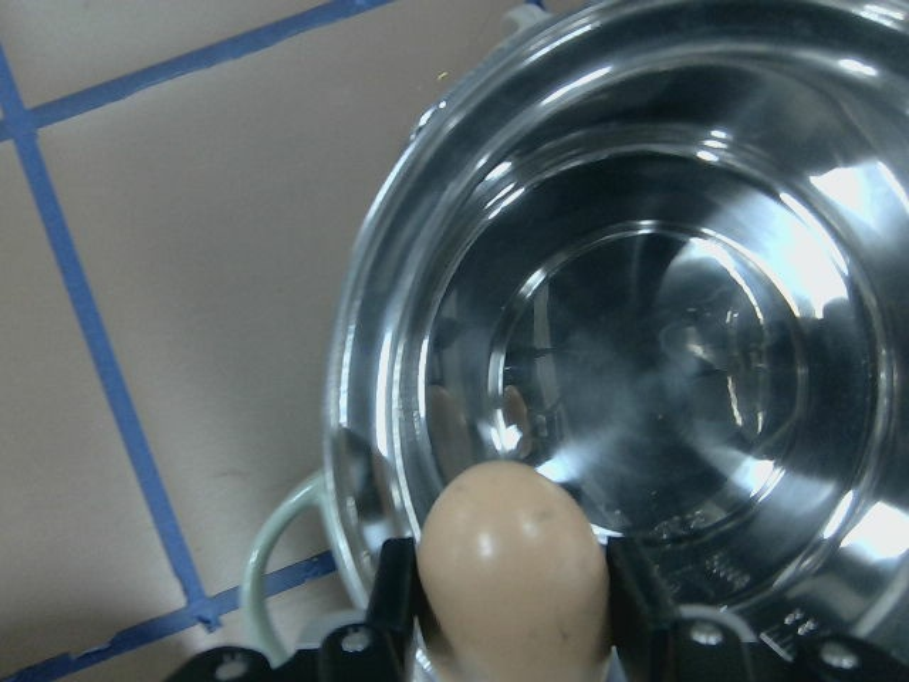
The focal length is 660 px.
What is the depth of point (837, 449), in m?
0.268
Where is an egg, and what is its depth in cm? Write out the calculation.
Location: (509, 553)
Edges: (419, 571), (607, 571)
Span in the image = 607 - 419 = 188 px
Real span ≈ 4.0 cm
Depth = focal length * real span / span in the image = 660 * 4.0 / 188 = 14.0 cm
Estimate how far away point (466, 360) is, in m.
0.257
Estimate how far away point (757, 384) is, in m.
0.274
